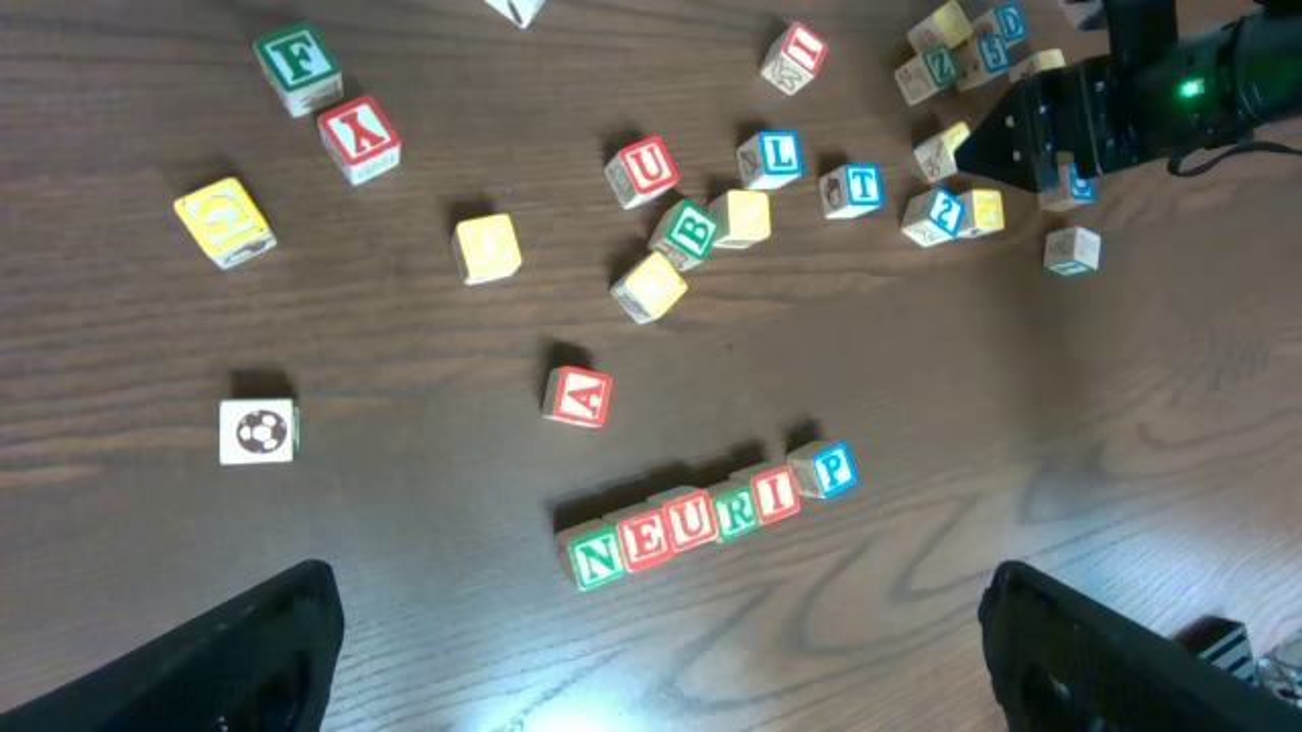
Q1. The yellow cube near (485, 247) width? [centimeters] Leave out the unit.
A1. 3

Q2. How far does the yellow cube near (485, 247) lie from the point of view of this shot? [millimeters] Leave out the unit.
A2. 364

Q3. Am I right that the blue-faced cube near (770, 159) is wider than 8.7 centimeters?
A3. no

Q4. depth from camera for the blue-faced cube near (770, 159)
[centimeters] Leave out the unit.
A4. 44

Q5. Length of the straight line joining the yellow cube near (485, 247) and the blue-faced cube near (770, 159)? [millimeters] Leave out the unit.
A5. 197

